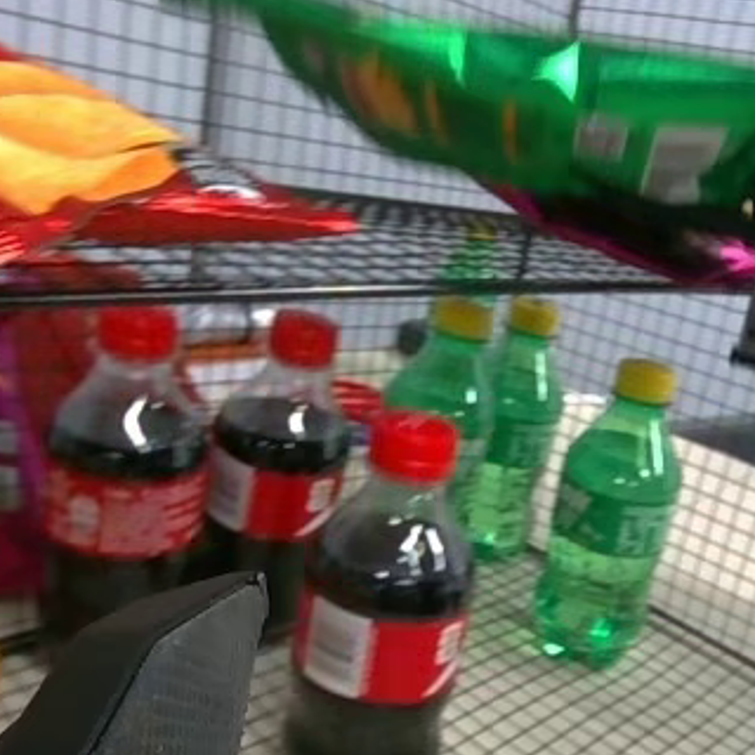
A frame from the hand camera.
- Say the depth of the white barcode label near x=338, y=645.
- 30.7 centimeters.
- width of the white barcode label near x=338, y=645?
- 2.1 centimeters.
